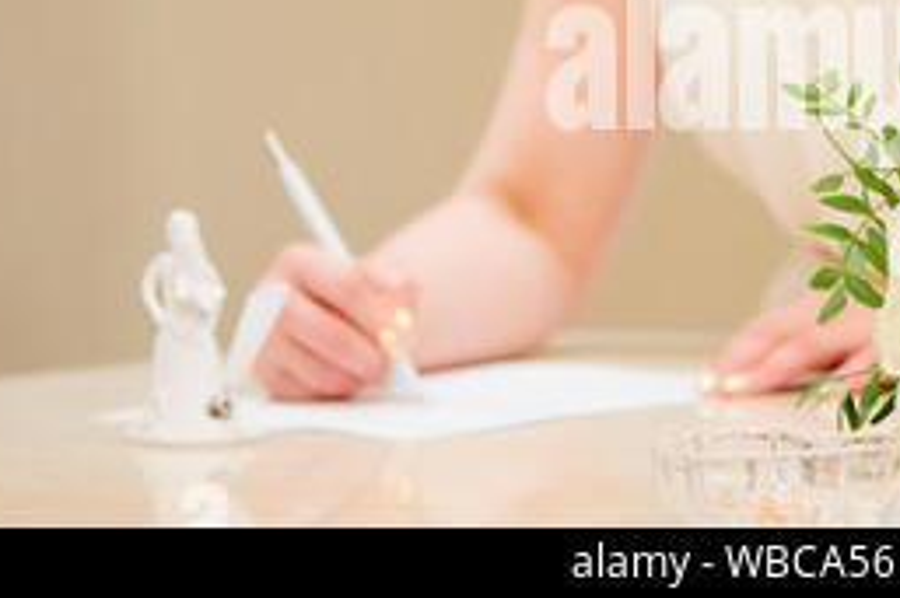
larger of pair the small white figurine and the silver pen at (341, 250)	silver pen
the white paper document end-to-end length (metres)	0.29
